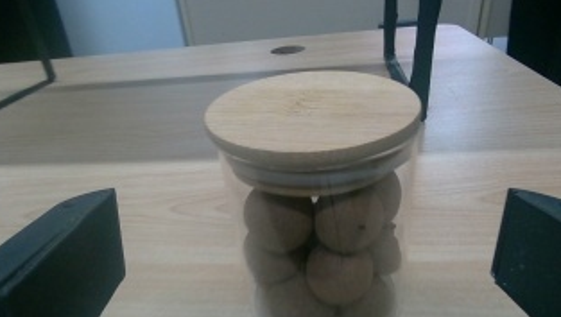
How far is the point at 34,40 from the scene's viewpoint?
55.7cm

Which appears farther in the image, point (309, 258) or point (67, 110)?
point (67, 110)

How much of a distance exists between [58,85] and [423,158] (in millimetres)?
500

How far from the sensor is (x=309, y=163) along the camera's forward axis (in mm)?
122

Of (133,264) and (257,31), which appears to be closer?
(133,264)

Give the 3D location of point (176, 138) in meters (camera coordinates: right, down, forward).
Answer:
(-0.091, -0.017, 0.340)

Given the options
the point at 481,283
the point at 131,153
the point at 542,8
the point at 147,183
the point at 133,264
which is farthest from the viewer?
the point at 542,8

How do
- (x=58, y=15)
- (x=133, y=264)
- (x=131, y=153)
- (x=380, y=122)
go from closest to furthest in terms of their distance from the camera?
1. (x=380, y=122)
2. (x=133, y=264)
3. (x=131, y=153)
4. (x=58, y=15)

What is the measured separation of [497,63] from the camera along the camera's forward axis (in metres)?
0.43

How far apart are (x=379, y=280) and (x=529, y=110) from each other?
0.823 feet

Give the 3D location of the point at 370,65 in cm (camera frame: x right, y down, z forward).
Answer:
(10.6, -11.0, 47.0)

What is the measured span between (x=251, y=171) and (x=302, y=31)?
1.60 metres

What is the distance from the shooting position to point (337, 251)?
13.5cm

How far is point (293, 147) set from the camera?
0.408 ft

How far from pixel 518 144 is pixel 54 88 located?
53.9 cm

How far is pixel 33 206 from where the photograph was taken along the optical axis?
26.1 centimetres

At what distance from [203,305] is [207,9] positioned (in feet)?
5.38

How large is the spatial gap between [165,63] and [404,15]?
1.24m

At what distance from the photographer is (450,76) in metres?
0.40

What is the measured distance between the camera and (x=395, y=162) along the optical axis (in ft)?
0.43

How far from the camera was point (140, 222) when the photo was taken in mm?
234

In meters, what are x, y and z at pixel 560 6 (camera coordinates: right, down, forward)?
(0.887, -0.483, 1.266)

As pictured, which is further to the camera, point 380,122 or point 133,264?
point 133,264
